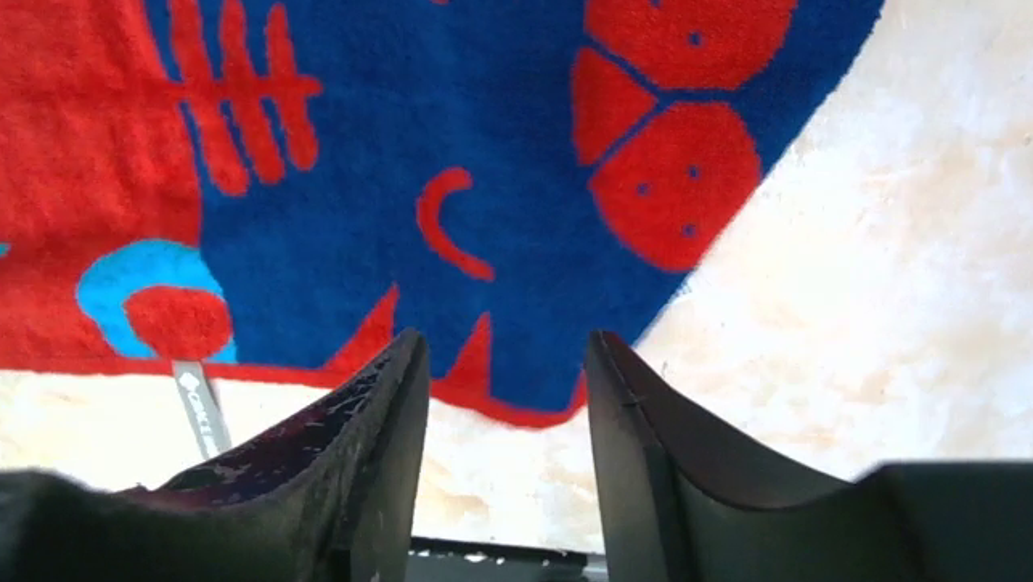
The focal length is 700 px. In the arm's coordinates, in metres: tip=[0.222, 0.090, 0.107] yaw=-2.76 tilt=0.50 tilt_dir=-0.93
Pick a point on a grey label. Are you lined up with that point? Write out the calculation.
Grey label: pixel (195, 393)
Spot straight below the gripper: (553, 202)
Error right in the image ≈ -0.152 m
Error up in the image ≈ -0.096 m
Image right, in the arm's axes = (cos(yaw), sin(yaw)) = (cos(-2.76), sin(-2.76)) = (-0.928, -0.372)
Image up, in the arm's axes = (-sin(yaw), cos(yaw)) = (0.372, -0.928)
Move = error right × image right + error up × image up = -0.152 × (-0.928, -0.372) + (-0.096) × (0.372, -0.928) = (0.105, 0.146) m
New position = tip + move = (0.222, 0.090) + (0.105, 0.146) = (0.327, 0.236) m
Distance to move = √(0.105² + 0.146²) = 0.180 m
Lined up (within 0.02 m)? 0.180 ≥ 0.02, so no
